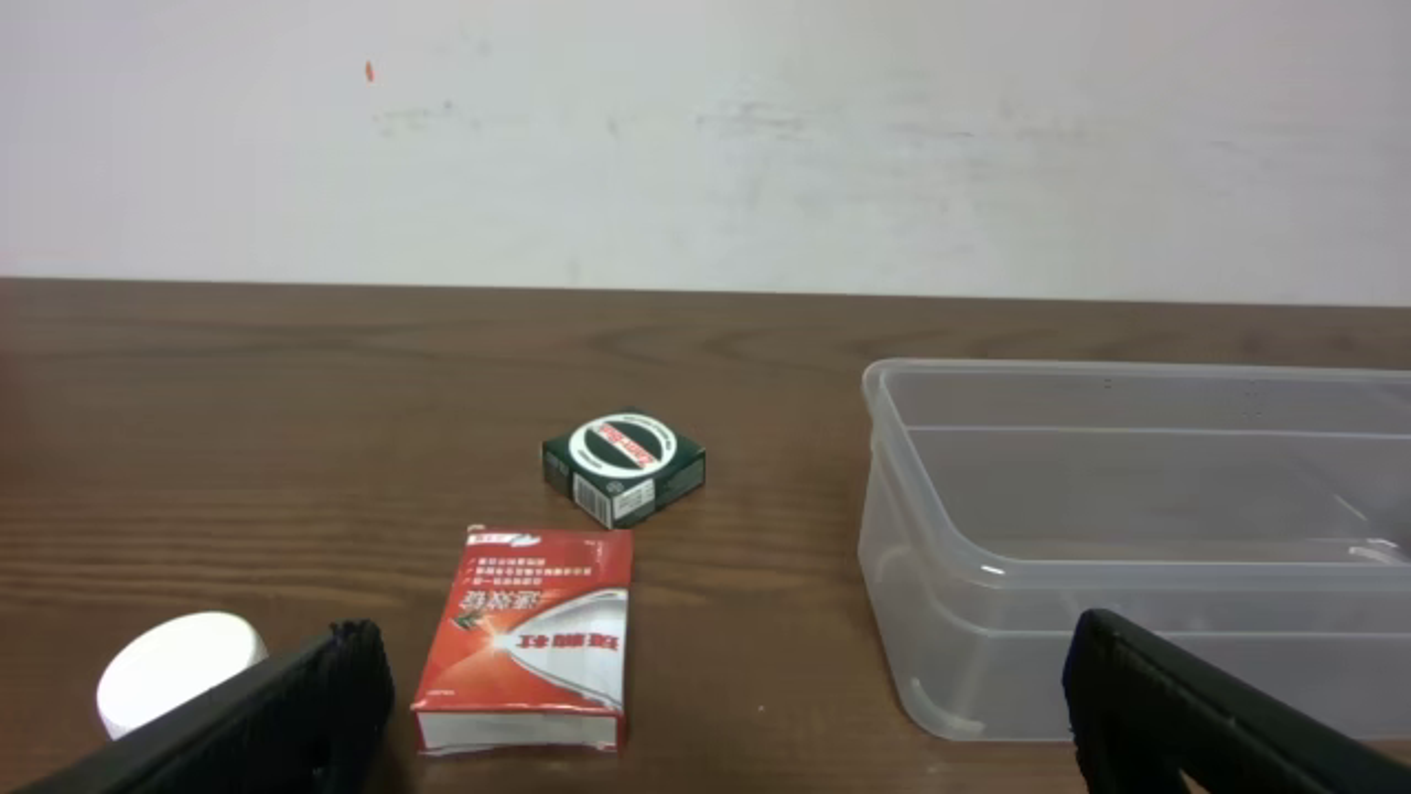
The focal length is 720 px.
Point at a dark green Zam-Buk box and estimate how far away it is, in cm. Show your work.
Position in the image: (625, 466)
Endpoints: (565, 495), (684, 438)
Span in pixels = sqrt((684 - 565)^2 + (495 - 438)^2) = 132 px
True span: about 6.8 cm
Distance from the camera = focal length * true span / span in pixels = 720 * 6.8 / 132 = 37.1 cm
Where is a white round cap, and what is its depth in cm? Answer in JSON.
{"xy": [203, 647], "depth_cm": 16.5}
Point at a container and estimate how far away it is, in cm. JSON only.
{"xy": [1173, 495], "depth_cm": 34.6}
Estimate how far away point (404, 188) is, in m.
0.57
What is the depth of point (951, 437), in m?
0.33
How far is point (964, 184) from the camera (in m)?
0.59
